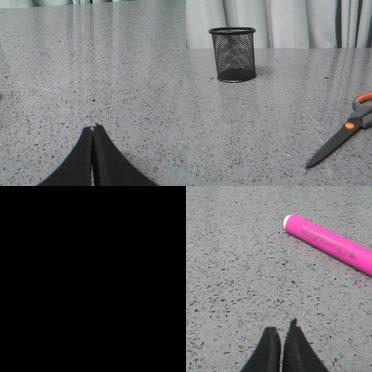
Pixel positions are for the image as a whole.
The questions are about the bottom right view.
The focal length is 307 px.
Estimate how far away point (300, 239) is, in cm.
25.0
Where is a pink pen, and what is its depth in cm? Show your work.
Pixel: (357, 256)
Edge pixels: (354, 267), (364, 247)
Size in pixels = √((364 - 354)² + (267 - 247)²) = 22 px
Real size ≈ 1.6 cm
Depth = focal length × real size / size in pixels = 307 × 1.6 / 22 = 22.3 cm
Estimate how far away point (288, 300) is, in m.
0.190
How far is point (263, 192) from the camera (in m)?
0.337
